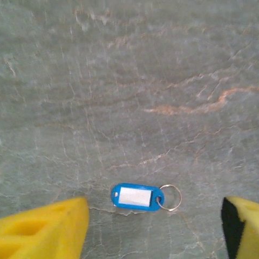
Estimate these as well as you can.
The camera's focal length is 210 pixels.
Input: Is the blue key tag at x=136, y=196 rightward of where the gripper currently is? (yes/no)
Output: No
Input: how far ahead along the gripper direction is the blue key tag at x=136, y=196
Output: Approx. 77 millimeters
